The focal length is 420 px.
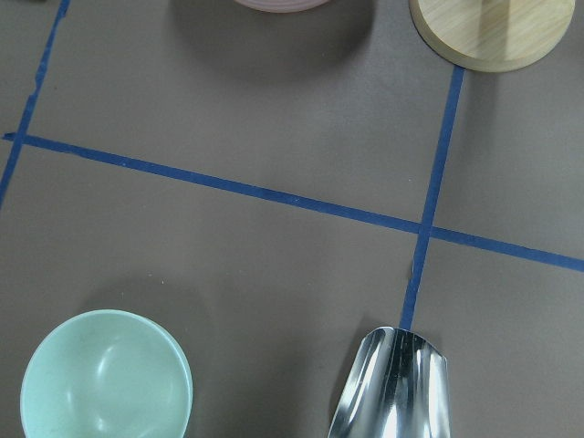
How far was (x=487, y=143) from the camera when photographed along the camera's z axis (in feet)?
1.249

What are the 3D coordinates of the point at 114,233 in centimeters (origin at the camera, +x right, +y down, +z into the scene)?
(-16.7, 1.4, 39.4)

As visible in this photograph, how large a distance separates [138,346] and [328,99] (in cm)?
28.3

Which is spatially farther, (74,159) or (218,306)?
(74,159)

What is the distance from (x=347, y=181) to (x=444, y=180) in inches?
3.43

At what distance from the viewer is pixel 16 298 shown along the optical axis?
39.3cm

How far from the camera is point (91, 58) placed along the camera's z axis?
41.9cm

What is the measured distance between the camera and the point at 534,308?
35.9cm

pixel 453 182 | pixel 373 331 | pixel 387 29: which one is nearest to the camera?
pixel 373 331

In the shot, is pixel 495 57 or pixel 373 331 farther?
pixel 495 57

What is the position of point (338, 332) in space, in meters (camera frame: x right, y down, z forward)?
(0.039, 0.100, 0.367)

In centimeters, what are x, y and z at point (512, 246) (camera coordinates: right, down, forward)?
(19.1, 2.5, 36.7)

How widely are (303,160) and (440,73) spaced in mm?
151

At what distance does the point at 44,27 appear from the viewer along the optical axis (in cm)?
42.8

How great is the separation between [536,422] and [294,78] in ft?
1.201

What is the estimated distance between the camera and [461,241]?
37.1 centimetres

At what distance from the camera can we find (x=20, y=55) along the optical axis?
16.74 inches

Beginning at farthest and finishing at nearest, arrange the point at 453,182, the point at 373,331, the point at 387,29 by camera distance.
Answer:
the point at 387,29, the point at 453,182, the point at 373,331

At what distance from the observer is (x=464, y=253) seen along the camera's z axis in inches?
14.54

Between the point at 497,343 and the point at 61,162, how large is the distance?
1.413 ft

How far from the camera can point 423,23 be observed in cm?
39.1

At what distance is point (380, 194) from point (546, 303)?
0.167 m
